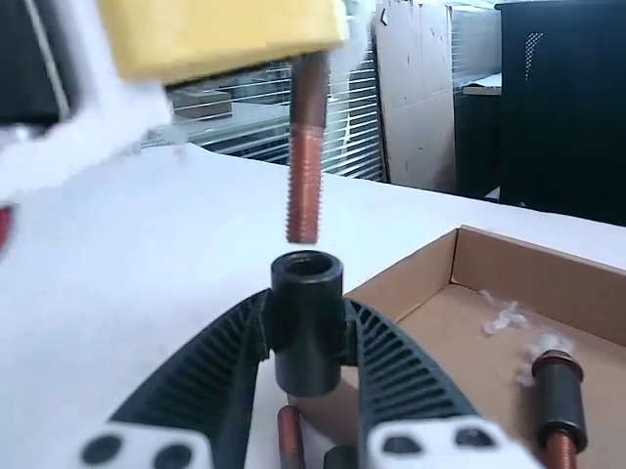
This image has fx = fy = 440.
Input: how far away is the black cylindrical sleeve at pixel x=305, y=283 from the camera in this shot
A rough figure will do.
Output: About 11 centimetres.
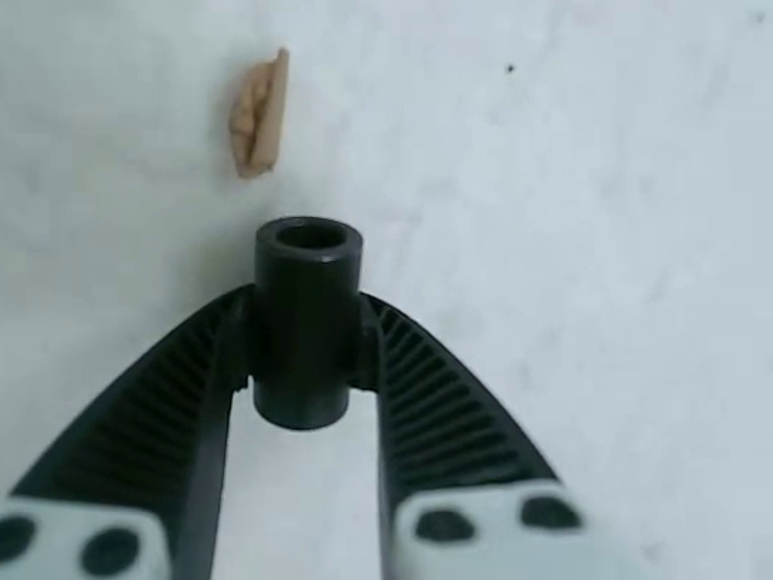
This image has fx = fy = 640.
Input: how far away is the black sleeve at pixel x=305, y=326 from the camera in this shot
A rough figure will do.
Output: About 11 centimetres.
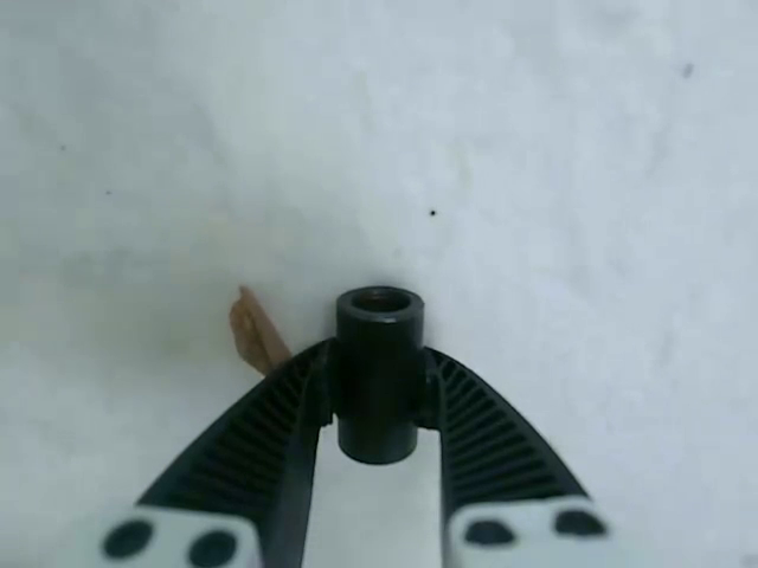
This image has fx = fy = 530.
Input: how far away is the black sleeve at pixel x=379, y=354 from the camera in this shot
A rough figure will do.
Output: About 11 centimetres.
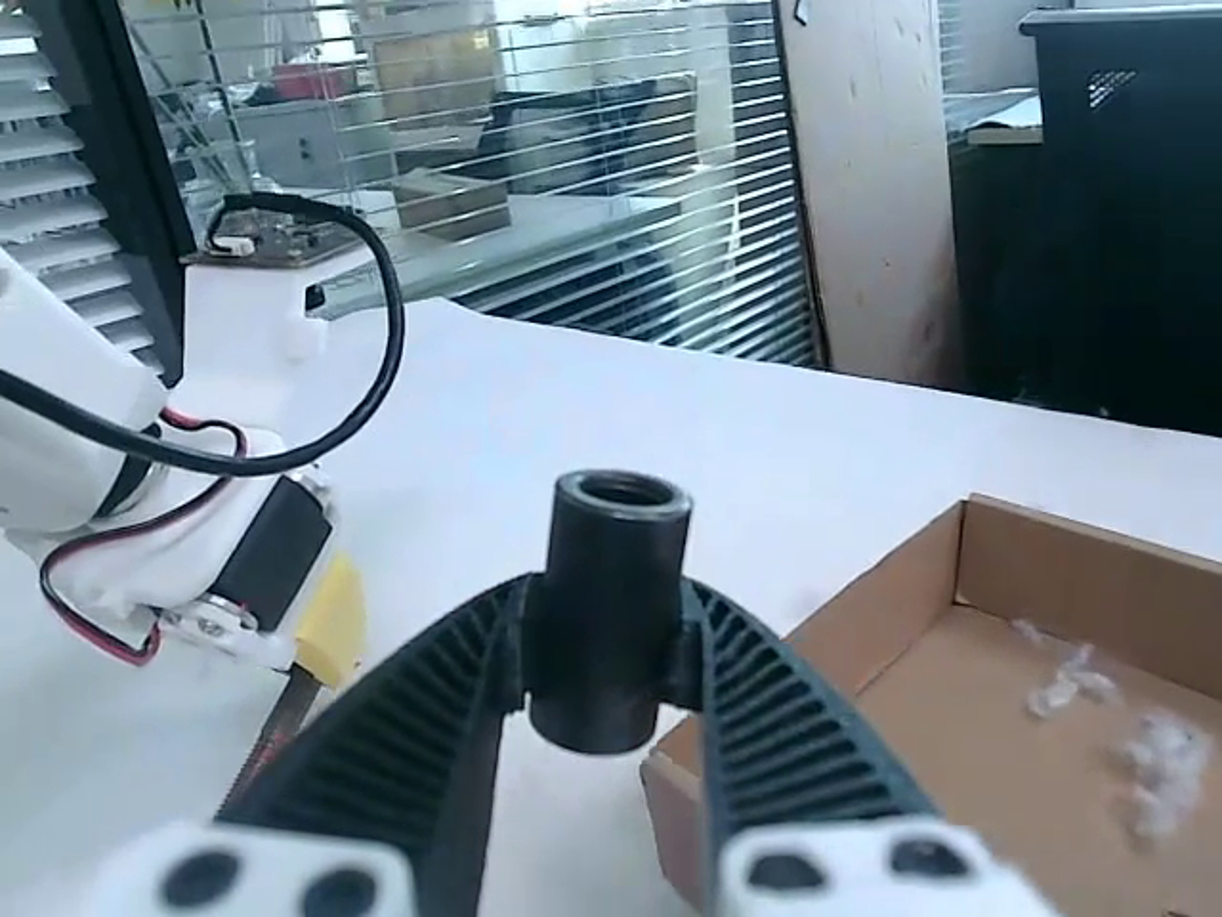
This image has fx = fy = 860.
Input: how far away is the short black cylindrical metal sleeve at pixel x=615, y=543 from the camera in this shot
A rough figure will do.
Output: About 10 centimetres.
